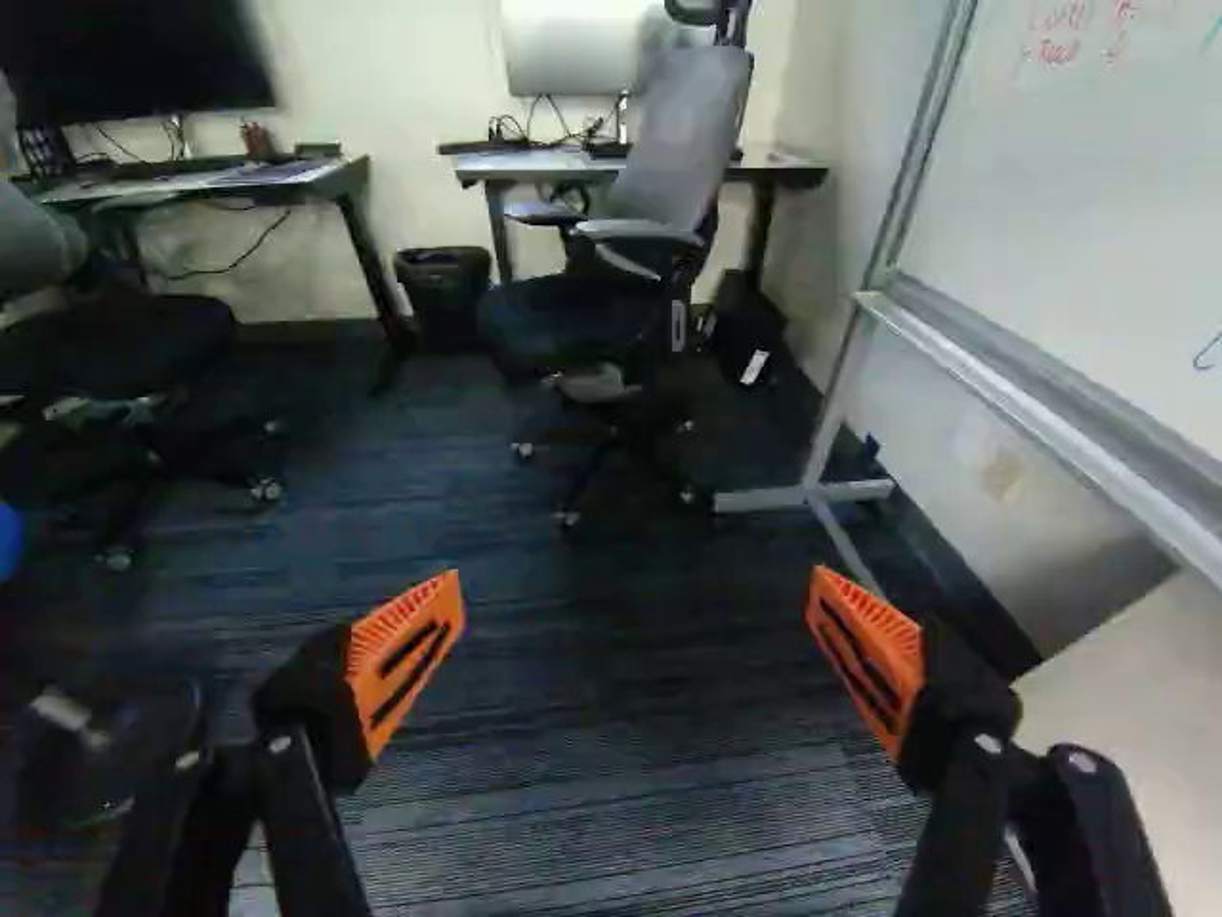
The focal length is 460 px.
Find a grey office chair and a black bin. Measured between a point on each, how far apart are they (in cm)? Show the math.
Grey office chair: at (686, 153), depth ≈ 95.4 cm
Black bin: at (442, 291), depth ≈ 190.0 cm
Offset in the image plane ≈ 90.3 cm
Depth offset = 190.0 - 95.4 = 94.6 cm
Distance = √(offset in the image plane² + depth offset²) = √(90.3² + 94.6²) = 130.8 cm
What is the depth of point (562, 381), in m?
1.13
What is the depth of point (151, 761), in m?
0.79
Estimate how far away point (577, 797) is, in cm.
81.7
